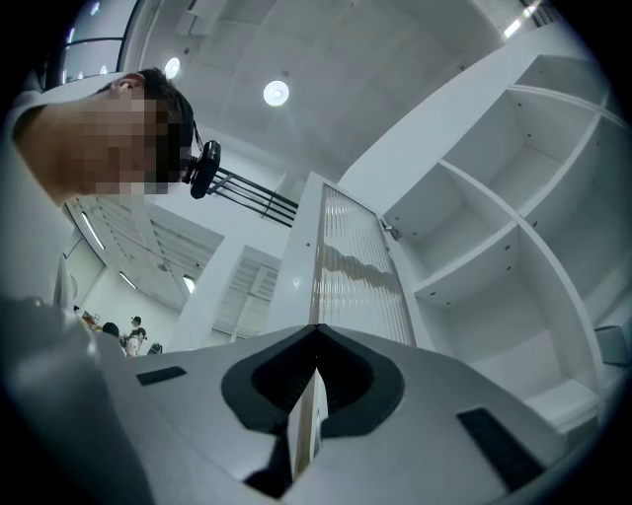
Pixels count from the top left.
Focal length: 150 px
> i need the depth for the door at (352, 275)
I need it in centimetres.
Estimated at 25.0 centimetres.
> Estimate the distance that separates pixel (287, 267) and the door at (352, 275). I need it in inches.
It comes to 4.5 inches.
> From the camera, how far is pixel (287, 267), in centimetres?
I'd say 19.6 centimetres.
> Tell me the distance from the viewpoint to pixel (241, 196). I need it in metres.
The depth is 1.959 metres.
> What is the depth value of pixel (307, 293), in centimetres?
Roughly 18.8 centimetres.
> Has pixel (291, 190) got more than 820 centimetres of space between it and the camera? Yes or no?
no
